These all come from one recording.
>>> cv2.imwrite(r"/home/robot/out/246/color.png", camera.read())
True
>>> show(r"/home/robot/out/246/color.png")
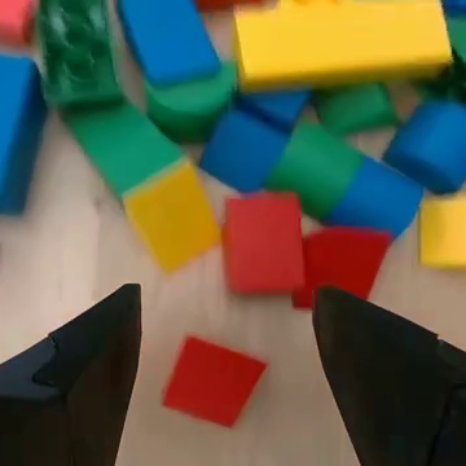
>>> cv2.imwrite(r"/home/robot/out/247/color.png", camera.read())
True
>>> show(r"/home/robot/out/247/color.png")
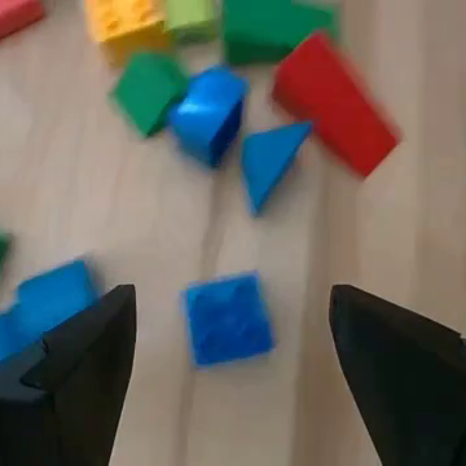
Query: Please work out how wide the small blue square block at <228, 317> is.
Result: roughly 3.4 centimeters
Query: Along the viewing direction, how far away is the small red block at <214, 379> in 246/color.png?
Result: The small red block at <214, 379> in 246/color.png sits about 16.3 centimeters away.
